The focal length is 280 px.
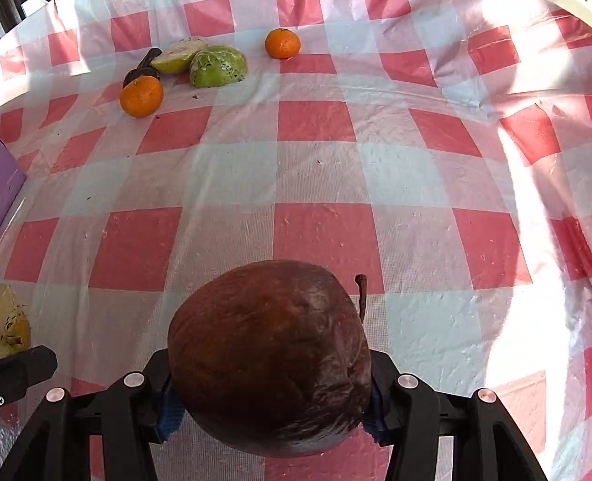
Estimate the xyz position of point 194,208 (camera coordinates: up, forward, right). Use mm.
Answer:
(20, 161, -61)

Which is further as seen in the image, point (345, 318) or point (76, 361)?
point (76, 361)

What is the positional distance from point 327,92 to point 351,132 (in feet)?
0.200

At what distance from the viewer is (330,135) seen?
19.4 centimetres

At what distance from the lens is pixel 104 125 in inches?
8.59

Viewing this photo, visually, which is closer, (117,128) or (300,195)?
(300,195)

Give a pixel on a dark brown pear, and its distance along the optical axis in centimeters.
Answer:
(269, 359), 5.9 centimeters

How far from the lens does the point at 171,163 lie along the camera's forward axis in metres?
0.182

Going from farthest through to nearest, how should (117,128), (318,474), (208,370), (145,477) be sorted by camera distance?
1. (117,128)
2. (318,474)
3. (208,370)
4. (145,477)

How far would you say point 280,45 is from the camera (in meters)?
0.246

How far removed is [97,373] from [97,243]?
8.4 cm

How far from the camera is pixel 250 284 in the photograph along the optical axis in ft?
0.229

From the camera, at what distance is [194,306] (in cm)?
7.5

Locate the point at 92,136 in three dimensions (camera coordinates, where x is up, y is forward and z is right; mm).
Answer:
(107, 211, -197)

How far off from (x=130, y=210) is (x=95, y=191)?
0.158 feet

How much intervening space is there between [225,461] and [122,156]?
0.731 feet

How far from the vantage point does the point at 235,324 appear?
0.208ft

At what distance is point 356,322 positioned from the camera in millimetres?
71
